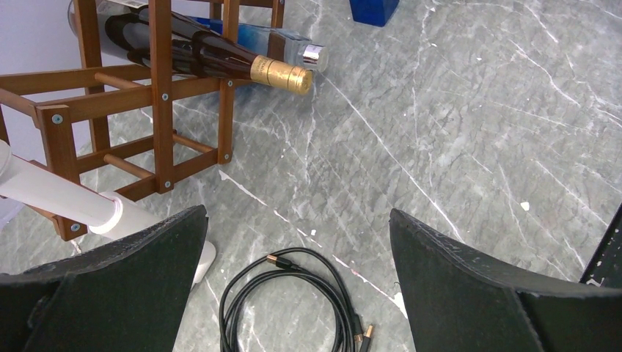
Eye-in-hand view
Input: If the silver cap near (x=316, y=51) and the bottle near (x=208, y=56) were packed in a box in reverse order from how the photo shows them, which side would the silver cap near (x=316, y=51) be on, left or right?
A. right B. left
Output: B
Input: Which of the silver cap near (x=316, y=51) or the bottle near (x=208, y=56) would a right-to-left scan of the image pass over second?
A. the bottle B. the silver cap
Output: A
